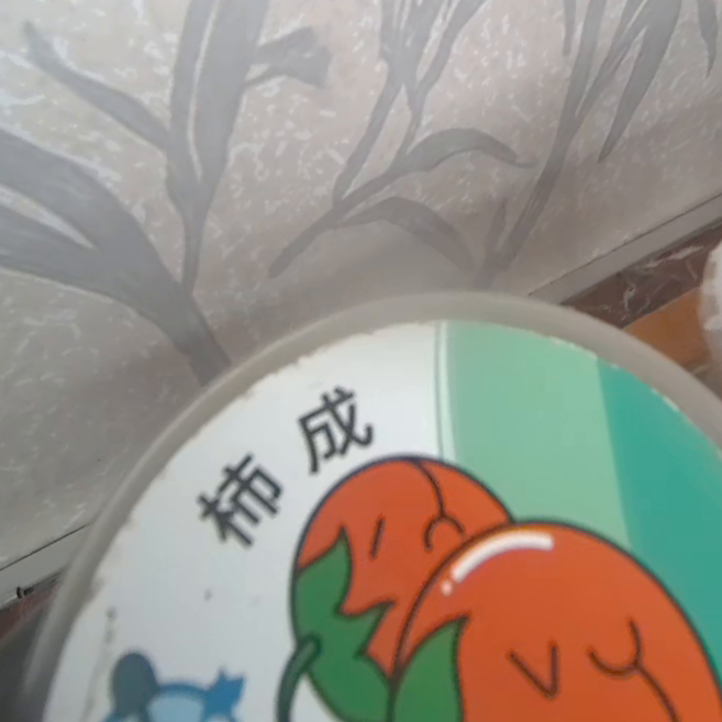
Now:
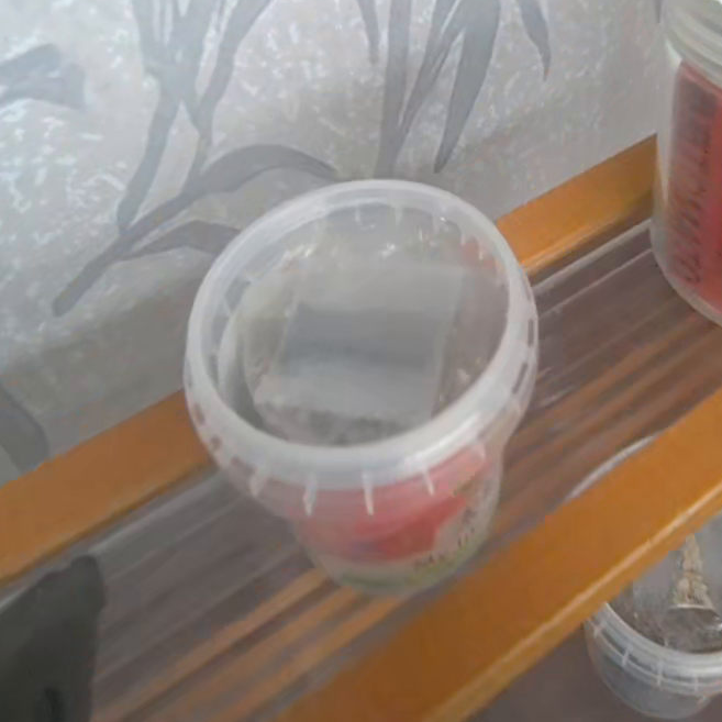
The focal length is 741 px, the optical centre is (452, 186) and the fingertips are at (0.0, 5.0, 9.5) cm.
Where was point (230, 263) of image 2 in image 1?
[719, 251]
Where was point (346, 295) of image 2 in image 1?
out of view
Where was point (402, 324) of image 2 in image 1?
out of view
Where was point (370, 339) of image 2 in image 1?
out of view
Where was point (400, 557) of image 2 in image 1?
out of view
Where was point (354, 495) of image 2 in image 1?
out of view
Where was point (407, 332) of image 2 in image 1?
out of view
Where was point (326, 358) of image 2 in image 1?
out of view
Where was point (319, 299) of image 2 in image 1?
out of view
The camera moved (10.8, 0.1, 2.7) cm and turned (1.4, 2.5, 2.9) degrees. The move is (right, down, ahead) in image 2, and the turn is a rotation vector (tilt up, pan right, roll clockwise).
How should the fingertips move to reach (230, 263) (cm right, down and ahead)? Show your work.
Same point in image 1: (719, 251)
Lens distortion: small
With the camera's turn undone = (719, 251) rotated by (-1.4, -2.5, -2.9) degrees = (687, 256)
Shift in x = 687 - 230 = 457 px
Pixels from centre = 687 - 452 = 235 px
Depth = (focal length * move right - pixels from centre * move ahead) / shift = (741 * 10.8 - 235 * 2.7) / 457 = (8002.8 - 634.5) / 457 = 7368.3 / 457 = 16.1 cm
Right of the camera = (x - centre x) * depth / focal length = (230 - 452) * 16.1 / 741 = -4.8 cm
Down from the camera = (y - centre y) * depth / focal length = (263 - 186) * 16.1 / 741 = 1.7 cm
From the fingertips = (right, down, depth) - fingertips = (-4.8, 1.7, 16.1) - (0.0, 5.0, 9.5) = (-4.8, -3.3, 6.6) cm
Between the fingers? no
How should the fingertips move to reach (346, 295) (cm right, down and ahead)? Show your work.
Same point in image 1: out of view, so can't triangulate
Estimated depth: about 15.0 cm
Right of the camera = (x - centre x) * depth / focal length = (346 - 452) * 15.0 / 741 = -2.1 cm
Down from the camera = (y - centre y) * depth / focal length = (295 - 186) * 15.0 / 741 = 2.2 cm
From the fingertips = (right, down, depth) - fingertips = (-2.1, 2.2, 15.0) - (0.0, 5.0, 9.5) = (-2.1, -2.8, 5.5) cm
Between the fingers? no
